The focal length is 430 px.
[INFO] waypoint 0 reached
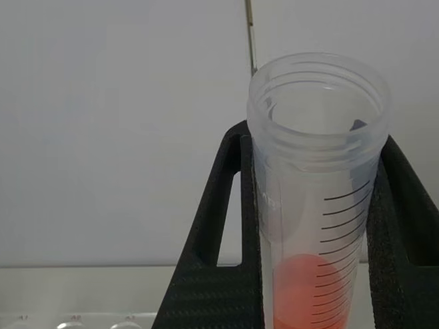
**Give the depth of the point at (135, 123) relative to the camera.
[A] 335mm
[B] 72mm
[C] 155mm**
[A]

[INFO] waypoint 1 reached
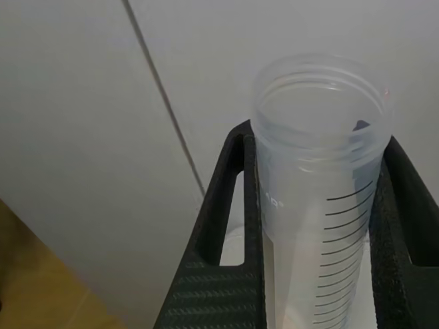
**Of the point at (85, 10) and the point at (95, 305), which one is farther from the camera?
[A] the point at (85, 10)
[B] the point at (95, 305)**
[B]

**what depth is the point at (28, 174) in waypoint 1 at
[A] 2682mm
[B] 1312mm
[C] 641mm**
[C]

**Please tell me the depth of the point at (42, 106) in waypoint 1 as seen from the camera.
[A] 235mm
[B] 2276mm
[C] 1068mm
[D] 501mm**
[D]

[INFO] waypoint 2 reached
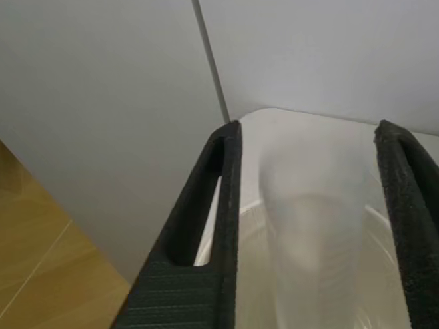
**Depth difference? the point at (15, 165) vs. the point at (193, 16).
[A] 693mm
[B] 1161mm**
[B]

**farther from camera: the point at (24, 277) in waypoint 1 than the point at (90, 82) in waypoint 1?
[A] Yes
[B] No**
[A]

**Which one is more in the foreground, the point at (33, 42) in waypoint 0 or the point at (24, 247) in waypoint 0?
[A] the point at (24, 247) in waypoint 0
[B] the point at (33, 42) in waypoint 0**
[B]

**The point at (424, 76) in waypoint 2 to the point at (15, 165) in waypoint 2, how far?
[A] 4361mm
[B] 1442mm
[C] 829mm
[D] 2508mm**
[B]

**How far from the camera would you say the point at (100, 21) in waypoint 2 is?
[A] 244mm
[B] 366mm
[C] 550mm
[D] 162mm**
[B]

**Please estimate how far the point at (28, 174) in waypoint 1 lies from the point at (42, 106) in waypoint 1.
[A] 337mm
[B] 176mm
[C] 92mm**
[B]

